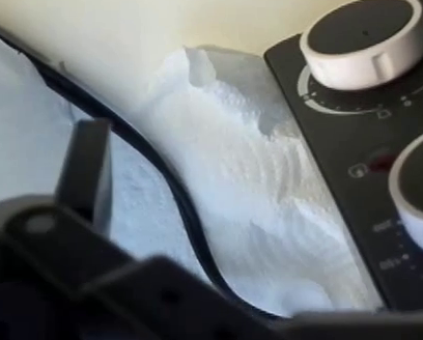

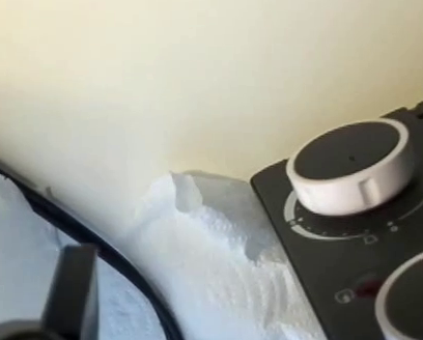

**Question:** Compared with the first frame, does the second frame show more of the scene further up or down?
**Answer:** up

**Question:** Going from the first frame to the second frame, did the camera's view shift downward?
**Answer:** no

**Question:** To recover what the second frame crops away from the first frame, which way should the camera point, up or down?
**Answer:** down

